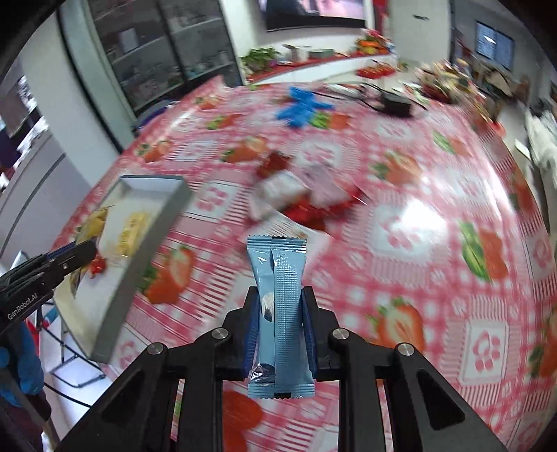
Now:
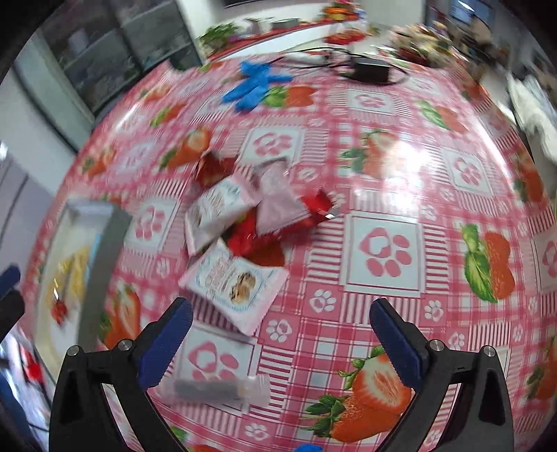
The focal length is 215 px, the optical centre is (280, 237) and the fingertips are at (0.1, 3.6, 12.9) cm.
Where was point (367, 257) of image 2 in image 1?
[389, 235]
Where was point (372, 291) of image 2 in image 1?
[392, 258]
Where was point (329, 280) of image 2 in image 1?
[361, 246]
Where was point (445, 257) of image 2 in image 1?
[447, 242]
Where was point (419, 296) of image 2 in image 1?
[427, 266]
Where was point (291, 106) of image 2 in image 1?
[332, 128]
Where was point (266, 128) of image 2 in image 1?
[313, 142]
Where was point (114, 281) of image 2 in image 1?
[168, 241]
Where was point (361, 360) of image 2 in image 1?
[384, 307]
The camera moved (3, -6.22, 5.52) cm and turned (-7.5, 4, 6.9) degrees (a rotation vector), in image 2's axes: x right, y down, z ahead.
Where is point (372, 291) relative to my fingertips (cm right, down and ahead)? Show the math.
Match in image 1: (392, 258)
Lens distortion: noticeable, but triangulation still works here
With the camera's turn undone = (392, 258) rotated by (7.5, -4, -6.9) degrees = (374, 217)
Disparity in y = 217 − 291 = -74 px
Pixels from centre = 217 − 237 = -20 px
Depth = (focal length × move down − pixels from centre × move ahead) / disparity = (215 × (-6.22) − (-20) × 5.52) / (-74) = (-1337.3 − (-110.4)) / (-74) = -1226.9 / (-74) = 16.6 cm
Right of the camera ≈ 7.8 cm
Down from the camera ≈ 4.6 cm
From the fingertips = (right, down, depth) − fingertips = (7.8, 4.6, 16.6) − (0.1, 3.6, 12.9) = (7.7, 1.0, 3.7) cm
Would the fingertips close on that exact spot? no
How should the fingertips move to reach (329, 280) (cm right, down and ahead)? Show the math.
Match in image 1: (361, 246)
Lens distortion: small
With the camera's turn undone = (361, 246) rotated by (7.5, -4, -6.9) degrees = (344, 209)
Disparity in y = 209 − 280 = -71 px
Pixels from centre = 209 − 237 = -28 px
Depth = (focal length × move down − pixels from centre × move ahead) / disparity = (215 × (-6.22) − (-28) × 5.52) / (-71) = (-1337.3 − (-154.56)) / (-71) = -1182.74 / (-71) = 16.7 cm
Right of the camera = (x − centre x) × depth / focal length = (329 − 280) × 16.7 / 215 = 3.8 cm
Down from the camera = (y − centre y) × depth / focal length = (280 − 237) × 16.7 / 215 = 3.3 cm
From the fingertips = (right, down, depth) − fingertips = (3.8, 3.3, 16.7) − (0.1, 3.6, 12.9) = (3.7, -0.3, 3.8) cm
Would the fingertips close on that exact spot? no
